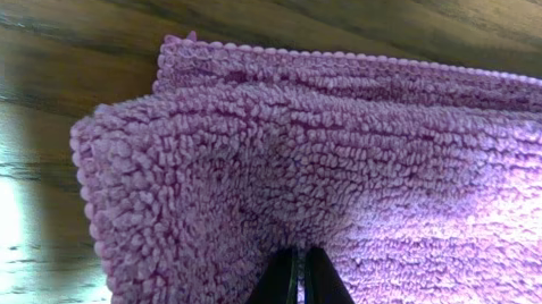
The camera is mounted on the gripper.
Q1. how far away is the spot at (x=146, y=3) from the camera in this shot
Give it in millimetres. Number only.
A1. 74

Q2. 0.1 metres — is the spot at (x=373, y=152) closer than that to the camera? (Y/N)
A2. Y

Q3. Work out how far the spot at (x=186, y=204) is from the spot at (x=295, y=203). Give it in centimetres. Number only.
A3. 2.5

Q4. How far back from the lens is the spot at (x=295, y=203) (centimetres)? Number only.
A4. 8.8

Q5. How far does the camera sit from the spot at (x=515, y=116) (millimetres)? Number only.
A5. 98

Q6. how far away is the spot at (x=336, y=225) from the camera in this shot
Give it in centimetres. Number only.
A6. 9.3

